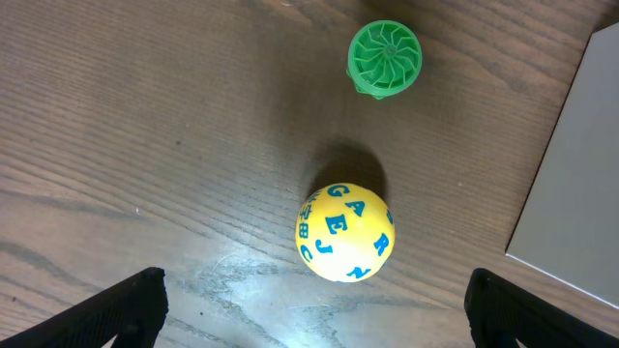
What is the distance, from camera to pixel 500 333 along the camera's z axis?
0.08 meters

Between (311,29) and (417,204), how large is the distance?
6.24 inches

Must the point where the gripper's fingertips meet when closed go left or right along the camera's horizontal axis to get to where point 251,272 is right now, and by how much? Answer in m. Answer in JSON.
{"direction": "left", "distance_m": 0.046}

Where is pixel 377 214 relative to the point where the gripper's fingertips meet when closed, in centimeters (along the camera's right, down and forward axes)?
(4.1, -0.9, 9.7)

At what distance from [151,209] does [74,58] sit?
12.8 cm

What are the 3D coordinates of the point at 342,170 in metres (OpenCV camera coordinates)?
(0.024, -0.003, 0.245)

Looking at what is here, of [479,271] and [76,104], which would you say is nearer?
[479,271]

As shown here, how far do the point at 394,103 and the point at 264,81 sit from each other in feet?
0.33

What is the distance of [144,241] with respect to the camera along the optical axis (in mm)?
244

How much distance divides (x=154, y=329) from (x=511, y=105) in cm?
27.5

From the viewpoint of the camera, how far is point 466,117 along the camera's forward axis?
24.6cm

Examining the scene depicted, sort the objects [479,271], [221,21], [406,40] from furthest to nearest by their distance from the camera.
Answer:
[221,21] > [406,40] > [479,271]

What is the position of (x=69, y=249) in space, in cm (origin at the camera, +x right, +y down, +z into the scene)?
(-19.0, 5.9, 24.3)

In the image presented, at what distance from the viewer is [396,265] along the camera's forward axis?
25.0 centimetres

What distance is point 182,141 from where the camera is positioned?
0.24 m

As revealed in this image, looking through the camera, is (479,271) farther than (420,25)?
No

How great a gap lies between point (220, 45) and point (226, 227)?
140 millimetres

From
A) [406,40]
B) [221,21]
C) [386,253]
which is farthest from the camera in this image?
[221,21]

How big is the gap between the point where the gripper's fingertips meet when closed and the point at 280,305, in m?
0.17

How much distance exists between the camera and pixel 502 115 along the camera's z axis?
246 millimetres

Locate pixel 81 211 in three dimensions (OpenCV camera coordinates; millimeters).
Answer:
(-179, 29, 242)

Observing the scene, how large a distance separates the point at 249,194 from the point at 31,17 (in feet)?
0.69

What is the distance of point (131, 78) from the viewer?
23.8cm

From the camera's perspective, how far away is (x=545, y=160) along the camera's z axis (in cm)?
24.6

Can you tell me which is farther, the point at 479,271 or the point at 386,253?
the point at 386,253

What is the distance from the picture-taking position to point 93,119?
0.24 m

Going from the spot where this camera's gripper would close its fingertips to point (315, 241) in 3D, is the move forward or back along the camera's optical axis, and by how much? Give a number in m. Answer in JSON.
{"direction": "forward", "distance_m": 0.093}
